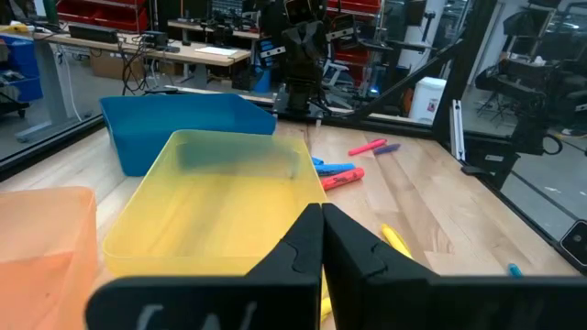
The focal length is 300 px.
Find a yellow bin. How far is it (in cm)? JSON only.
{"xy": [231, 184], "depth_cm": 43.3}
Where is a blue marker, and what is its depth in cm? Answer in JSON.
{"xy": [333, 169], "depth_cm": 49.6}
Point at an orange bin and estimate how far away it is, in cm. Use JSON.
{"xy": [48, 215], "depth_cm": 26.6}
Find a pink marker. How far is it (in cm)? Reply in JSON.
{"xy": [380, 142], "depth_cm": 65.8}
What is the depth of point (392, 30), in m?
4.039
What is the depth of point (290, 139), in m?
0.448
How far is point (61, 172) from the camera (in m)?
0.406
